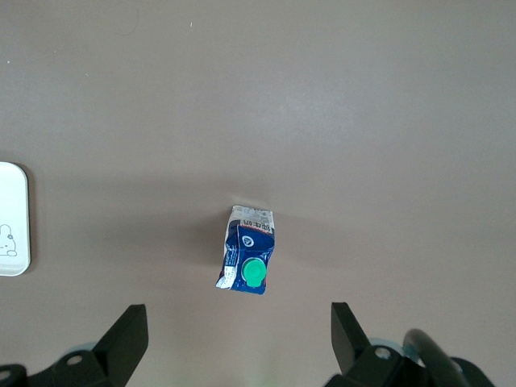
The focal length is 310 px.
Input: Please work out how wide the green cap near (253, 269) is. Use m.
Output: Approx. 0.032m.
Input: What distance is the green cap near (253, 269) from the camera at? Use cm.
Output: Approx. 40.7cm.
